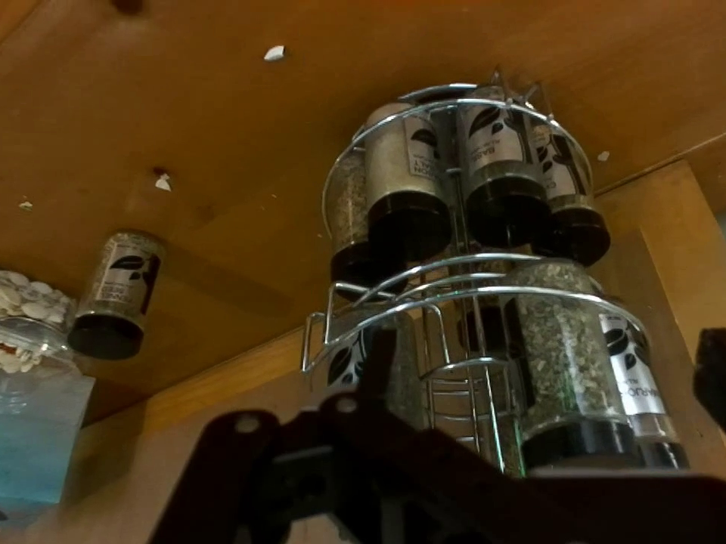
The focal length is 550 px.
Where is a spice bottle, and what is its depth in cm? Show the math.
Location: (106, 335)
Endpoints: (98, 358), (140, 232)
Size in the image = sqrt((140 - 98)**2 + (358 - 232)**2) = 133 px
Physical size ~ 9.9 cm
Depth = focal length * physical size / size in the image = 550 * 9.9 / 133 = 40.9 cm
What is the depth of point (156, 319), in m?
0.530
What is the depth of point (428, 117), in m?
0.339
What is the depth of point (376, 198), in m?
0.294
